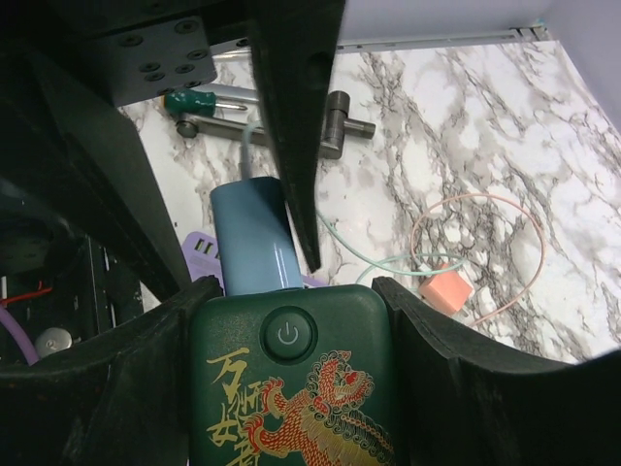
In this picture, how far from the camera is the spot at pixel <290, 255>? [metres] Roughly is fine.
0.13 metres
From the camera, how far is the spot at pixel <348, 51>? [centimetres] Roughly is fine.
55 centimetres
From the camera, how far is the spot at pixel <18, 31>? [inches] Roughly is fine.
3 inches
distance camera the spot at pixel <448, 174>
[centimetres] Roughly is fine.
50 centimetres
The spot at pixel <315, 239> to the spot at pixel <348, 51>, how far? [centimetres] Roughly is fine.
50 centimetres
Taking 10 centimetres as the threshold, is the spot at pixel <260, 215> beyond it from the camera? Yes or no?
yes
